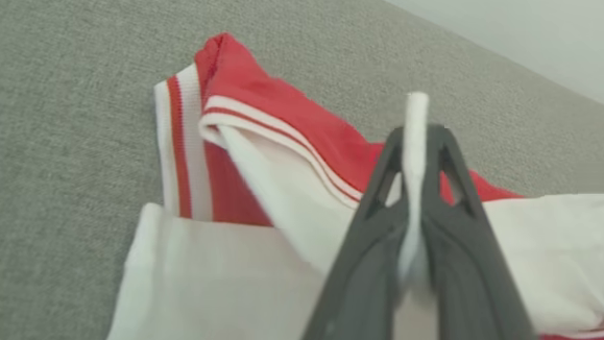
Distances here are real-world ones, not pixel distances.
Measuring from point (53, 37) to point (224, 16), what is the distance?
7.5 cm

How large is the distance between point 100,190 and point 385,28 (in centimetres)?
21.5

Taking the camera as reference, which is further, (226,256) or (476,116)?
(476,116)

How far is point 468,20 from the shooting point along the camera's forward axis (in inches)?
22.17

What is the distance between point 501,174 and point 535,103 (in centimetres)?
13.0

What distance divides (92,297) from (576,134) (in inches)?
13.51

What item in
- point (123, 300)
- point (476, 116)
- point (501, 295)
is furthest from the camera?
point (476, 116)

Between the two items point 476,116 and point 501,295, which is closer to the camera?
point 501,295

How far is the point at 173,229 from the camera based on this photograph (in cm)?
16.0

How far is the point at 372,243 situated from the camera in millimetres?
76

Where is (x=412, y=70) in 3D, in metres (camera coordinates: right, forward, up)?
(0.064, 0.295, 0.059)

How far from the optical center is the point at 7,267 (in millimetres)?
140

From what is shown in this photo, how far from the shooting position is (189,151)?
7.03 inches

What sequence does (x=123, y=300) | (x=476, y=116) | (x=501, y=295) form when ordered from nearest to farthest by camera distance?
(x=501, y=295)
(x=123, y=300)
(x=476, y=116)

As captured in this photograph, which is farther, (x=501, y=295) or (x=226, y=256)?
(x=226, y=256)

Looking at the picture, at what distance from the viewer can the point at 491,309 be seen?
64 millimetres

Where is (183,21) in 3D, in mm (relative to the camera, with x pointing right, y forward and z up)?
(-50, 220, 63)

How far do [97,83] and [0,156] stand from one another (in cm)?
3.9

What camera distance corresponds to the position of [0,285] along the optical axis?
0.137 meters

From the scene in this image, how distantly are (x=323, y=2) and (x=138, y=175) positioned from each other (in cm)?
17.8

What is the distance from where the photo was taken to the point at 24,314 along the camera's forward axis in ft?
0.446

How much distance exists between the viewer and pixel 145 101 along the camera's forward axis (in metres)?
0.186

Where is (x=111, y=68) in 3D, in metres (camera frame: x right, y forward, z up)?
(-0.065, 0.188, 0.036)
